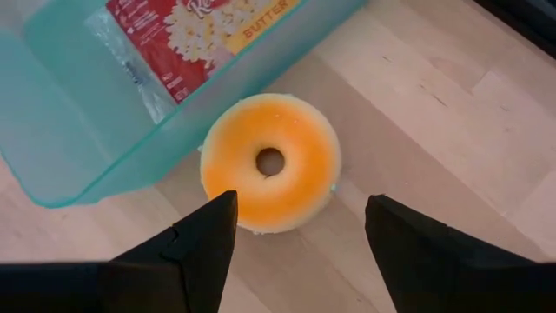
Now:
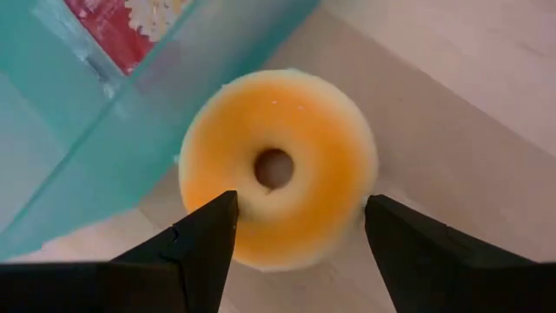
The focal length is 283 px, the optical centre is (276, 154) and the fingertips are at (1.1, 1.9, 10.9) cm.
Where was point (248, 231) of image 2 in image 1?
[249, 204]
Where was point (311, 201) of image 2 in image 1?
[295, 186]
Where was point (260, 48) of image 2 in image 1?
[268, 76]
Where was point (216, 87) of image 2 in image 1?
[235, 100]
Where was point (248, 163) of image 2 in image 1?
[252, 157]
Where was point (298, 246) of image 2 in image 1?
[283, 216]
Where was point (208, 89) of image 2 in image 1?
[229, 101]
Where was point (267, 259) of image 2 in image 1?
[260, 224]
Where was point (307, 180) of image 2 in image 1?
[294, 172]
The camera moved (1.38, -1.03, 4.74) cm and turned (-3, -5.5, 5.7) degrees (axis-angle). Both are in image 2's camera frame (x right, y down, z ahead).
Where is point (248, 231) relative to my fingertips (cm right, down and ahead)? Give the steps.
Same point in image 1: (249, 204)
Lens distortion: small
With the camera's turn undone = (249, 204) rotated by (3, 5.5, -5.7) degrees = (281, 190)
Shift in y = 190 - 231 = -41 px
Pixels from centre = 190 - 154 = 36 px
Depth = (focal length * move down - pixels from centre * move ahead) / shift = (283 * (-1.03) - 36 * 4.74) / (-41) = (-291.49 - 170.64) / (-41) = -462.13 / (-41) = 11.3 cm
Right of the camera = (x - centre x) * depth / focal length = (248 - 276) * 11.3 / 283 = -1.1 cm
Down from the camera = (y - centre y) * depth / focal length = (231 - 154) * 11.3 / 283 = 3.1 cm
Offset = (right, down, depth) - fingertips = (-1.1, 3.1, 11.3) - (1.1, 1.9, 10.9) = (-2.2, 1.2, 0.4) cm
If I closed now, would that point be between the fingertips? maybe
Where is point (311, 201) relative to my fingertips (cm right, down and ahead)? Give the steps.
Same point in image 1: (295, 186)
Lens distortion: small
With the camera's turn undone = (295, 186) rotated by (3, 5.5, -5.7) degrees = (325, 168)
Shift in y = 168 - 201 = -33 px
Pixels from centre = 168 - 154 = 14 px
Depth = (focal length * move down - pixels from centre * move ahead) / shift = (283 * (-1.03) - 14 * 4.74) / (-33) = (-291.49 - 66.36) / (-33) = -357.85 / (-33) = 10.8 cm
Right of the camera = (x - centre x) * depth / focal length = (311 - 276) * 10.8 / 283 = 1.3 cm
Down from the camera = (y - centre y) * depth / focal length = (201 - 154) * 10.8 / 283 = 1.8 cm
Offset = (right, down, depth) - fingertips = (1.3, 1.8, 10.8) - (1.1, 1.9, 10.9) = (0.2, -0.1, -0.1) cm
If I closed now, would that point be between the fingertips? yes
